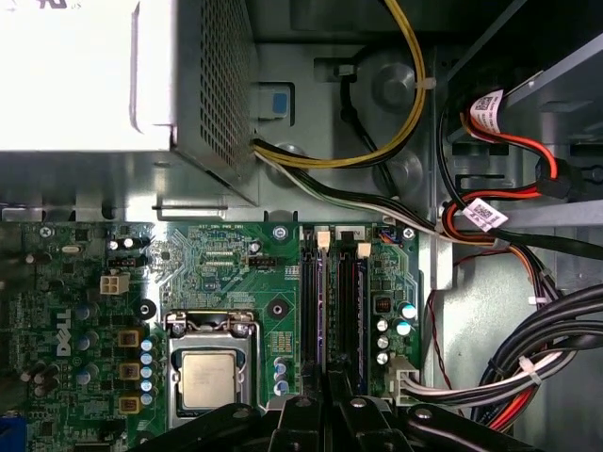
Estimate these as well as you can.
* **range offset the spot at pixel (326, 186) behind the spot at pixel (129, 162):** 125 millimeters
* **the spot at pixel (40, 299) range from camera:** 210 millimeters
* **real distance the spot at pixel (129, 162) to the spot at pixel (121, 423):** 188 millimeters
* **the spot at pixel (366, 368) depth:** 193 millimeters
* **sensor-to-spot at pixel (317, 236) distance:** 204 millimeters
